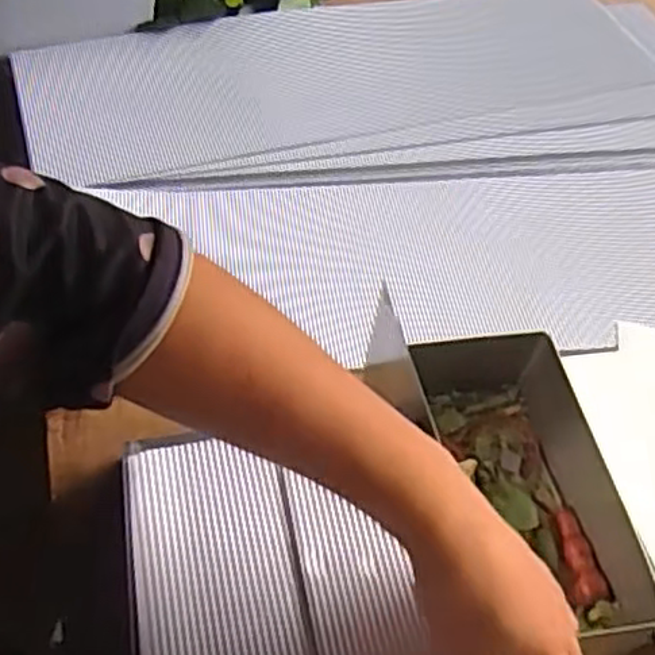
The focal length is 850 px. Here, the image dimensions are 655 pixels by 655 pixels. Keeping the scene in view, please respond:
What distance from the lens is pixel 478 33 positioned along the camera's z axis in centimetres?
97.9

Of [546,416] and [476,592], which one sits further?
[546,416]

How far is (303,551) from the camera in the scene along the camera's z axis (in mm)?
429

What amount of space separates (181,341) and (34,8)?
678 millimetres

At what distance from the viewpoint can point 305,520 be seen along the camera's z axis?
436 mm

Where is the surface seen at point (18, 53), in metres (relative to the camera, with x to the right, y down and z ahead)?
(-0.333, -0.295, 0.888)

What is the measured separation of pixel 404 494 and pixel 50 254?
0.17 m

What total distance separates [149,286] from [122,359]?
0.03 m

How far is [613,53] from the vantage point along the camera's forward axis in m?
0.97

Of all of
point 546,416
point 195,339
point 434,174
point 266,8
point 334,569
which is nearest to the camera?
point 195,339

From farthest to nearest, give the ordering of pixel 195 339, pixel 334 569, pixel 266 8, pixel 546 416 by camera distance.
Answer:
pixel 266 8 > pixel 546 416 > pixel 334 569 > pixel 195 339

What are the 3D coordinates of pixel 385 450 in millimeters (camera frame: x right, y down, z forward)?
(23, 48, 347)

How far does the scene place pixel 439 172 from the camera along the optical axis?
0.84 m

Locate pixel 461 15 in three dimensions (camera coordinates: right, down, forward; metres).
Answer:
(0.162, -0.378, 0.997)

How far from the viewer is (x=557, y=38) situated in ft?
3.21

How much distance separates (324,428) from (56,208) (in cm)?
13.7

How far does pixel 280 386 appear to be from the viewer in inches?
13.55

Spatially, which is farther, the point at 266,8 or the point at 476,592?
the point at 266,8

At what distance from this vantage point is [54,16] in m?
0.88

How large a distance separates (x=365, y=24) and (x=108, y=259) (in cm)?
74.3

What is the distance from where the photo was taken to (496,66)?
0.95 m

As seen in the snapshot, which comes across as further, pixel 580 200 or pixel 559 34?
pixel 559 34

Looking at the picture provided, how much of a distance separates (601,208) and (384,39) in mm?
328
